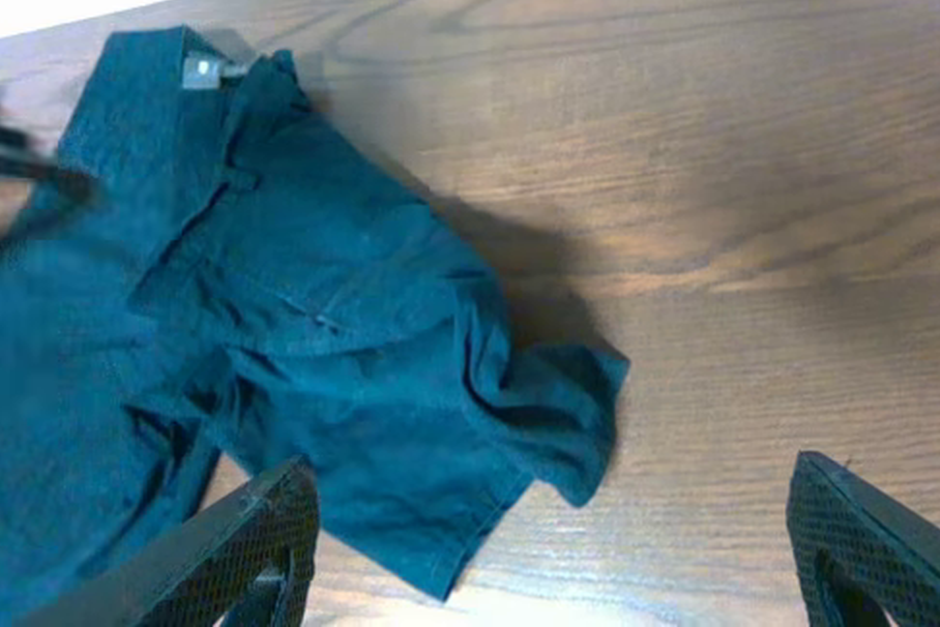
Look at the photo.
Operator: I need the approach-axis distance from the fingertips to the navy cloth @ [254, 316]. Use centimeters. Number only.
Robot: 27.3
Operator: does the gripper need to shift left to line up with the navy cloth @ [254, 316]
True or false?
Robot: true
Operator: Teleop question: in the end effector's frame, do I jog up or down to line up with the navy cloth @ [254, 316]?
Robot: down
